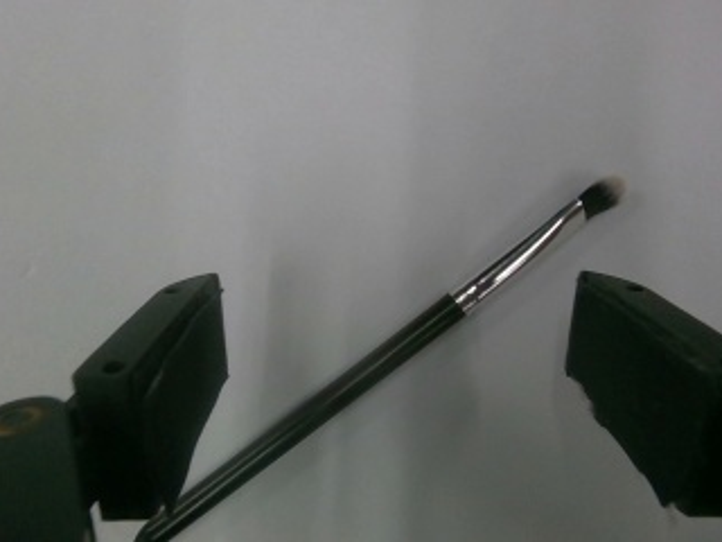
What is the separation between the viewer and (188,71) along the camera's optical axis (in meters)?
0.14

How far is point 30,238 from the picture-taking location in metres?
0.13

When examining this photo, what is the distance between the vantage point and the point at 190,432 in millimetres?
79

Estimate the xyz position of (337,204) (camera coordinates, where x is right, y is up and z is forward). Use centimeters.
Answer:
(-0.7, 1.8, 13.5)

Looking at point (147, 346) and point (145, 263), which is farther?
point (145, 263)

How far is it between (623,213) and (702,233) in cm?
2.2

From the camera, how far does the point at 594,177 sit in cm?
13.5

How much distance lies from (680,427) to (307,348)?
0.09 m

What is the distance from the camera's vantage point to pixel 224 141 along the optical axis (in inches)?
5.35

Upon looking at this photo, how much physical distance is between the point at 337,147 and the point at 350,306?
4.4 cm

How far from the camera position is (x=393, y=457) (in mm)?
129

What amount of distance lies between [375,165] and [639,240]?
0.07 m

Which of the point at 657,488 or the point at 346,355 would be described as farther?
the point at 346,355

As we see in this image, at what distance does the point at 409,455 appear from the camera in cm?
12.9

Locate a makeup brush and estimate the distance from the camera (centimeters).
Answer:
(402, 344), 12.8 centimeters

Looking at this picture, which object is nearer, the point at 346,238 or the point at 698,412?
the point at 698,412

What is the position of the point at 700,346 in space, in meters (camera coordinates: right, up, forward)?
(0.047, -0.011, 0.069)

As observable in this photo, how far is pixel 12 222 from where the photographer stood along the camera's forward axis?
13.4cm
